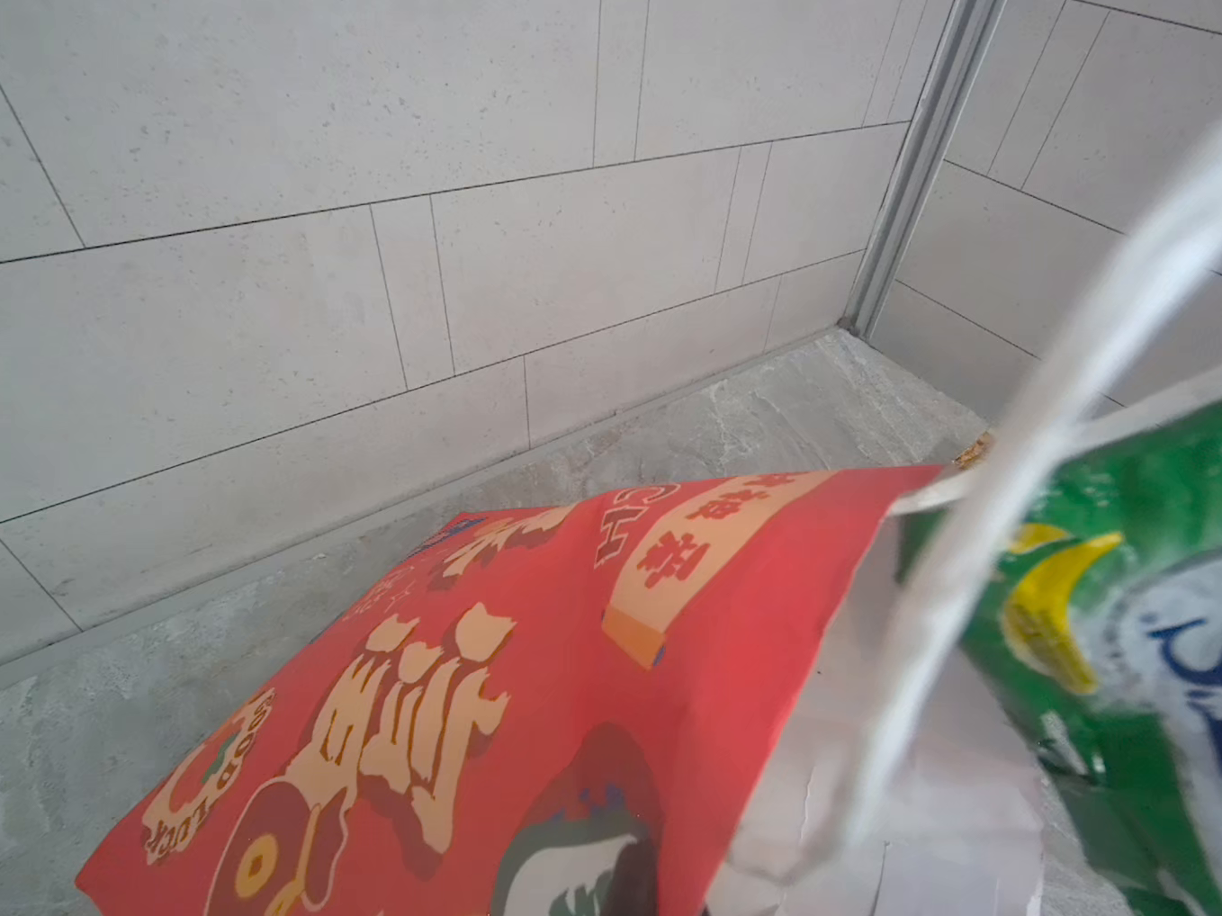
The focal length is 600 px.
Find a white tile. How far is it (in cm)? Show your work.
Position in the image: (40, 378)
Edge pixels: (63, 255), (109, 484)
Apparent span = √((109 − 63)² + (484 − 255)²) = 234 px
True span ≈ 12.2 cm
Depth = focal length × true span / apparent span = 600 × 12.2 / 234 = 31.3 cm
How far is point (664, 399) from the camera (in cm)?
55.8
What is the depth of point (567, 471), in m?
0.485
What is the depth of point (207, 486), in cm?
39.5
